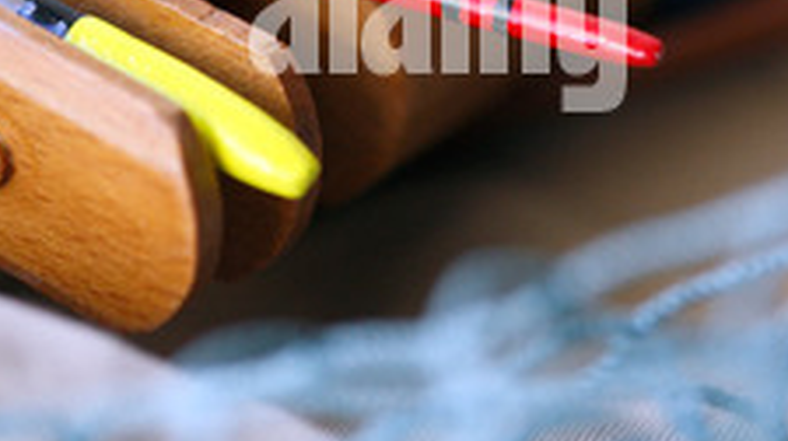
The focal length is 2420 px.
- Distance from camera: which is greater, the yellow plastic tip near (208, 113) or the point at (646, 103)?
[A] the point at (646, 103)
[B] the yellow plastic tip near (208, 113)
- A
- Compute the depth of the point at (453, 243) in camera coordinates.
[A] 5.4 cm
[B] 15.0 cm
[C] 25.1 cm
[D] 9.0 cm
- C
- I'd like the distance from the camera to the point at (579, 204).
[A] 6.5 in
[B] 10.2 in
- B
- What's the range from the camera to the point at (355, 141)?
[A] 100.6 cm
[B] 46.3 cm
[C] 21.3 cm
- C
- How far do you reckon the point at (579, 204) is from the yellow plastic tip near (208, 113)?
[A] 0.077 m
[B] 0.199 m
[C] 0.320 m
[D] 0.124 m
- A
